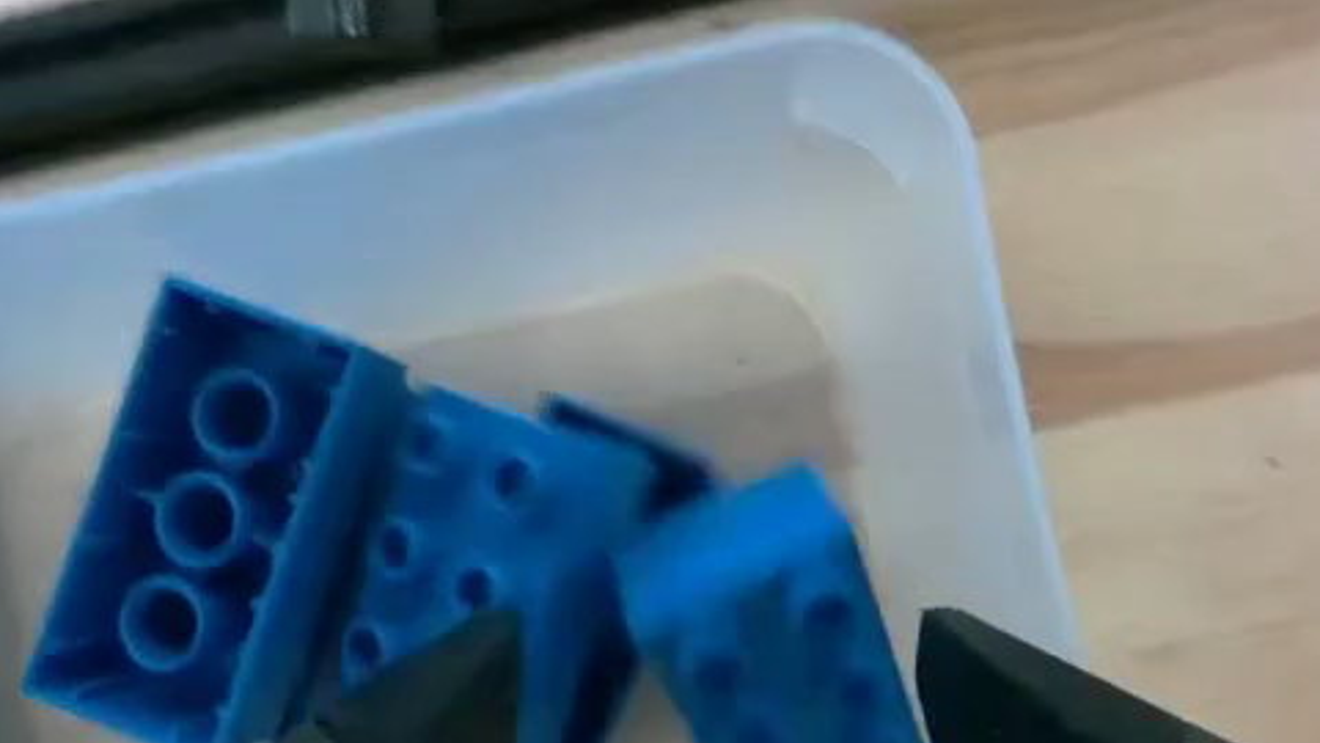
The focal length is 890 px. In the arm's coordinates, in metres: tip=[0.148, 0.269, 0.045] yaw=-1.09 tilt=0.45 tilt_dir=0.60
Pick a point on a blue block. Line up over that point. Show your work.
Blue block: pixel (774, 670)
Where the gripper would land: (736, 650)
Error right in the picture ~ 0.005 m
Error up in the picture ~ -0.003 m
Picture right, in the arm's axes = (cos(yaw), sin(yaw)) = (cos(-1.09), sin(-1.09)) = (0.462, -0.887)
Picture up, in the arm's axes = (-sin(yaw), cos(yaw)) = (0.887, 0.462)
Move = error right * picture right + error up * picture up = 0.005 * (0.462, -0.887) + (-0.003) * (0.887, 0.462) = (0.000, -0.006) m
New position = tip + move = (0.148, 0.269) + (0.000, -0.006) = (0.148, 0.263) m
Distance to move = sqrt(0.000**2 + (-0.006)**2) = 0.006 m
Lined up to begin with (within 0.02 m)? 0.006 < 0.02, so yes
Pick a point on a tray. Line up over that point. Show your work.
Tray: pixel (925, 323)
Where the gripper would land: (736, 650)
Error right in the picture ~ 0.038 m
Error up in the picture ~ 0.057 m
Picture right, in the arm's axes = (cos(yaw), sin(yaw)) = (cos(-1.09), sin(-1.09)) = (0.462, -0.887)
Picture up, in the arm's axes = (-sin(yaw), cos(yaw)) = (0.887, 0.462)
Move = error right * picture right + error up * picture up = 0.038 * (0.462, -0.887) + 0.057 * (0.887, 0.462) = (0.068, -0.007) m
New position = tip + move = (0.148, 0.269) + (0.068, -0.007) = (0.216, 0.262) m
Distance to move = sqrt(0.068**2 + (-0.007)**2) = 0.068 m
Lined up to begin with (within 0.02 m)? 0.068 >= 0.02, so no
